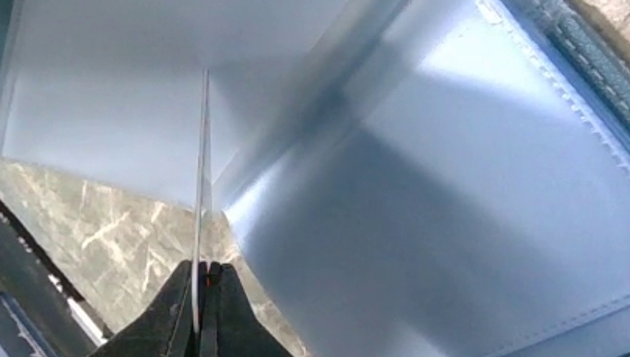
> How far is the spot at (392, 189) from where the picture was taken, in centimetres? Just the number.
13.6
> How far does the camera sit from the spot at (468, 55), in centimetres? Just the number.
11.8
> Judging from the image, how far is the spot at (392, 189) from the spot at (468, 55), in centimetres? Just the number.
3.1
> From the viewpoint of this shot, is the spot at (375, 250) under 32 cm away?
Yes
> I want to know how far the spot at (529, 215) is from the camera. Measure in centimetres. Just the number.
12.0
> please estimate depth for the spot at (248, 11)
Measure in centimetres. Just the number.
12.5
